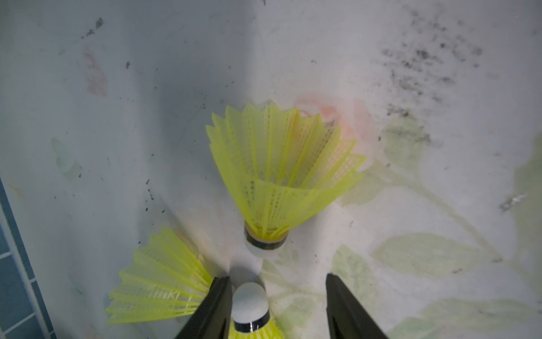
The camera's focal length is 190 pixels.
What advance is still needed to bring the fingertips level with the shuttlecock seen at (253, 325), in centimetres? 1.1 centimetres
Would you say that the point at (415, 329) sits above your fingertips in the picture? no
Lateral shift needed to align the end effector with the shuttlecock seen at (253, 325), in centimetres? left: 1.4 centimetres
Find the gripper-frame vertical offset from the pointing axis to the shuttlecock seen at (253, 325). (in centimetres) down: 5.8 centimetres
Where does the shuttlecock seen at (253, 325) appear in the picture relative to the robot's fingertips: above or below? below
